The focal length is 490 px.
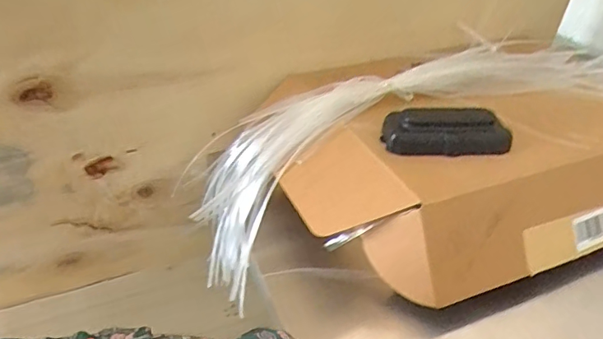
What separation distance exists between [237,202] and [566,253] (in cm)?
29.9

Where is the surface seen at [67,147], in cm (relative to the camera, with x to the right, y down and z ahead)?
(-24.0, -2.2, 49.4)

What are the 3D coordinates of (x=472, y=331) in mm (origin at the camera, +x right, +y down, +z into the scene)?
(146, 138, 413)

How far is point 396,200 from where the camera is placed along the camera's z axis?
1.228 ft

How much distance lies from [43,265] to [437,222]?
18.26 inches

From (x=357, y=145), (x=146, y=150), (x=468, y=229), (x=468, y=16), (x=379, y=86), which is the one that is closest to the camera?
(x=468, y=229)

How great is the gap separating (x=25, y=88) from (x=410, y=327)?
0.408 m

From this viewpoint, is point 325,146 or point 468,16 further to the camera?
point 468,16

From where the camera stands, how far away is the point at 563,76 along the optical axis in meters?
0.536

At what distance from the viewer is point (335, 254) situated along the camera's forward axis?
19.63 inches

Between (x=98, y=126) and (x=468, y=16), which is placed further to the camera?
(x=468, y=16)

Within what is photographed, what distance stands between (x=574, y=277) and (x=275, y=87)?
0.352 m

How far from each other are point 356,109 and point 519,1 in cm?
30.6

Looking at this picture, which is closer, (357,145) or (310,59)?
(357,145)

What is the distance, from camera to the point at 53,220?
54.1 centimetres

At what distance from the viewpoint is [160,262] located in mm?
657

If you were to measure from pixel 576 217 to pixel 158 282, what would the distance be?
1.698ft

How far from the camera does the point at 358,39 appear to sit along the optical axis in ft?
1.866

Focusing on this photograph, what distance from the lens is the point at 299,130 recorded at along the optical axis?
0.462 m

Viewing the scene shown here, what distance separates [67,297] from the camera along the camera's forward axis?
61.7 cm

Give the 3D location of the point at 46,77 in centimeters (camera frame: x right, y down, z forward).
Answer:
(-23.3, -8.4, 44.2)

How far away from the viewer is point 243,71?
52.1 cm

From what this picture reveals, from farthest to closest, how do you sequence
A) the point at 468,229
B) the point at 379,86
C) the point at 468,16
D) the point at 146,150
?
the point at 468,16
the point at 146,150
the point at 379,86
the point at 468,229
